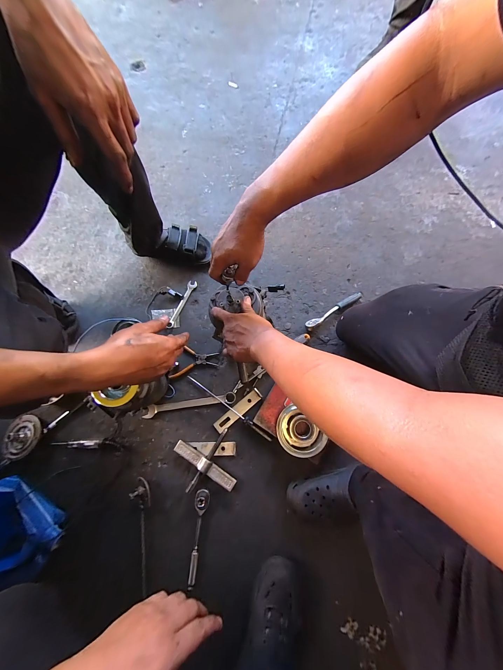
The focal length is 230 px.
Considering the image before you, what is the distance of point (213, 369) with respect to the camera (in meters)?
0.656

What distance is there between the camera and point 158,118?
92.0 cm

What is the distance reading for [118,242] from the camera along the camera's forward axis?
0.771 m

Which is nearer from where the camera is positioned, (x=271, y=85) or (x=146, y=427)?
(x=146, y=427)

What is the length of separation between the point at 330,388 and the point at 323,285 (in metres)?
0.586

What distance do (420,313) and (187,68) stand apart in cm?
143.2

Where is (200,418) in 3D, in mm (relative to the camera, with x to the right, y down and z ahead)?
(-140, 228, 618)

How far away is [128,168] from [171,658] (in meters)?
0.548

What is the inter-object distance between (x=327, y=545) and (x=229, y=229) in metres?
0.724

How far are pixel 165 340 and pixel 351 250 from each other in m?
0.698

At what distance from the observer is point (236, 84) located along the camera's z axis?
98.5cm

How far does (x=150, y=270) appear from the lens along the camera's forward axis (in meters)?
0.743

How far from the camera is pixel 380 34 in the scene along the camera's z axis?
1029 millimetres

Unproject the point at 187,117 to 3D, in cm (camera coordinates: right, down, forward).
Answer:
(-26.4, -89.2, 92.8)

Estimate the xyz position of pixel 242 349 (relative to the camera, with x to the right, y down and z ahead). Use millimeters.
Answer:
(-15, 25, 388)

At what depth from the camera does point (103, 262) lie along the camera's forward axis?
755 mm

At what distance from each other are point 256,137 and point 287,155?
2.734ft

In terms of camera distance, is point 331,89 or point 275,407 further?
point 331,89

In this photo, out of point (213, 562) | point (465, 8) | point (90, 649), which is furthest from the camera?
point (213, 562)

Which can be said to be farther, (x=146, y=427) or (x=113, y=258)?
(x=113, y=258)

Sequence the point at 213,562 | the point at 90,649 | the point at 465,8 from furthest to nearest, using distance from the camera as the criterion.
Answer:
the point at 213,562
the point at 90,649
the point at 465,8

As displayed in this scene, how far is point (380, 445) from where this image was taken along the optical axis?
0.504 ft

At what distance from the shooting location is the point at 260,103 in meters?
0.949
